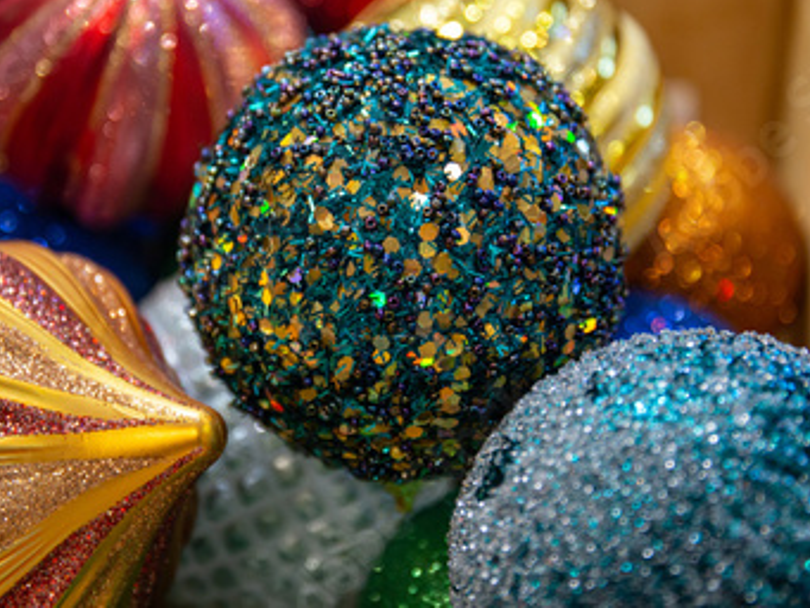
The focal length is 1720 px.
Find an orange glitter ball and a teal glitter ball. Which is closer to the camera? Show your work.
Orange glitter ball: pixel (725, 236), depth ≈ 41.3 cm
Teal glitter ball: pixel (397, 245), depth ≈ 31.0 cm
Depths: 31.0 < 41.3
Answer: teal glitter ball
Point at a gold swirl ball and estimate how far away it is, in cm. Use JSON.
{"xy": [561, 51], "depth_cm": 37.3}
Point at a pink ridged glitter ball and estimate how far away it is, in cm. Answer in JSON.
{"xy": [112, 36], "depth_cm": 40.1}
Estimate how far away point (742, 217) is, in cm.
41.7
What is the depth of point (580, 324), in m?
0.325
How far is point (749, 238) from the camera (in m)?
0.416
